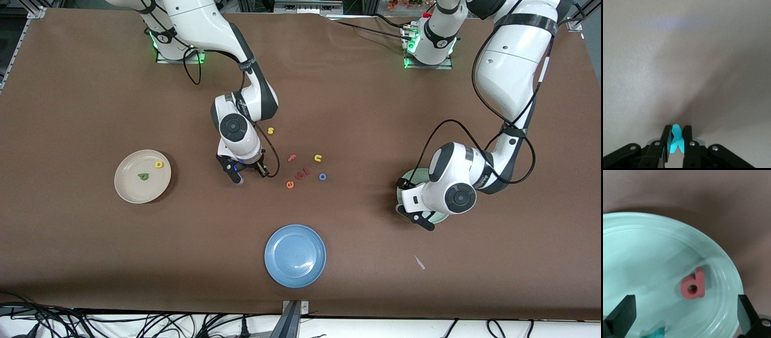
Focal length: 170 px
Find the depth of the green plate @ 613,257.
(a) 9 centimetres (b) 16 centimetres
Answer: b
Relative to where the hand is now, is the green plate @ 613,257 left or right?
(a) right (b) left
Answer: b
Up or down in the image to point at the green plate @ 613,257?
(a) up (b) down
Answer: a
